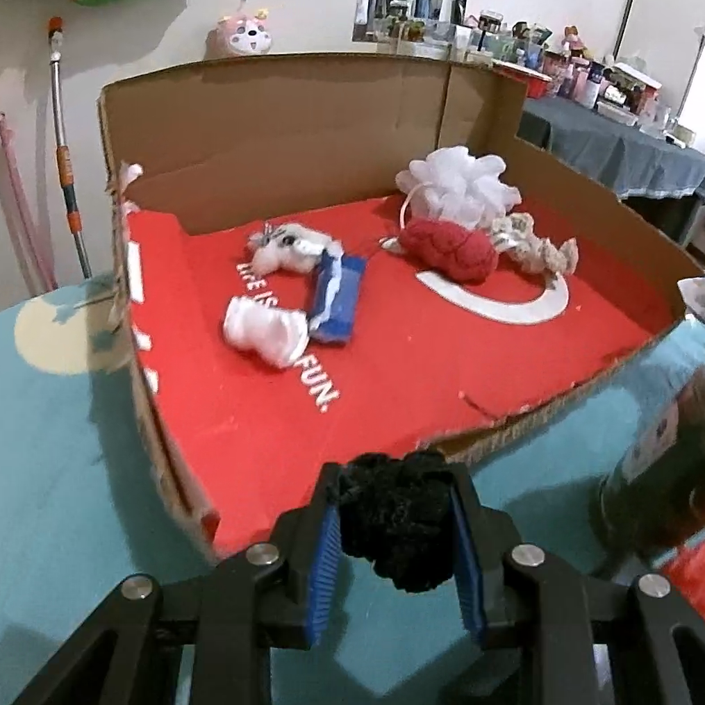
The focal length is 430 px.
Based on the photo, the length of the red knitted ball at pixel (463, 253) is estimated at 75 mm.
The distance from the camera to the box at pixel (236, 140) is 267 mm.
The estimated depth of the red knitted ball at pixel (463, 253) from the camera is 289 mm.
